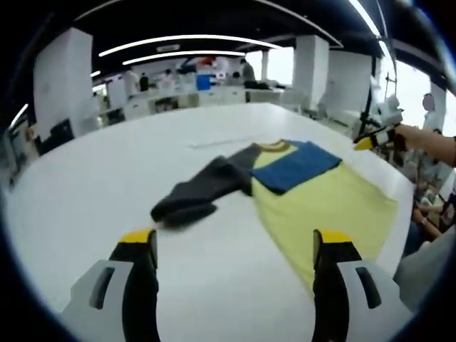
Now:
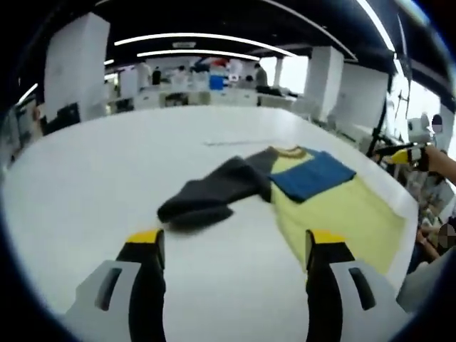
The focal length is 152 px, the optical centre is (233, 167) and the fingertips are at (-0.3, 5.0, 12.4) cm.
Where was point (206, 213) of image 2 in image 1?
[193, 211]
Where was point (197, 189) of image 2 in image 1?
[184, 189]
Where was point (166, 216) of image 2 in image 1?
[159, 216]
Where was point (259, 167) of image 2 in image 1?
[241, 164]
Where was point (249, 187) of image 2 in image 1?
[232, 183]
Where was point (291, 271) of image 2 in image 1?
[274, 261]
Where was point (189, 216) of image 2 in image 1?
[178, 215]
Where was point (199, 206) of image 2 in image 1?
[187, 205]
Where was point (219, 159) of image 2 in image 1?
[205, 160]
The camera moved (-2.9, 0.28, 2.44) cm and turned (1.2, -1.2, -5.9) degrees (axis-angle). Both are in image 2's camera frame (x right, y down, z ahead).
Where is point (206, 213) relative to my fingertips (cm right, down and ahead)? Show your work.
Match in image 1: (193, 211)
Lens distortion: too large to triangulate
Depth by eye ≈ 20.3 cm
Right of the camera ≈ -3.8 cm
Down from the camera ≈ 6.4 cm
Offset = (right, down, depth) − fingertips = (-3.8, 6.4, 20.3) − (-0.3, 5.0, 12.4) = (-3.5, 1.4, 7.9) cm
Between the fingers? no
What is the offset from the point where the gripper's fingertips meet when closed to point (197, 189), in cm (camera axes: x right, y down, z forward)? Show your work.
Match in image 1: (184, 189)
Lens distortion: too large to triangulate
Depth by eye ≈ 24.8 cm
Right of the camera ≈ -6.1 cm
Down from the camera ≈ 3.6 cm
Offset = (right, down, depth) − fingertips = (-6.1, 3.6, 24.8) − (-0.3, 5.0, 12.4) = (-5.8, -1.4, 12.4) cm
Between the fingers? no
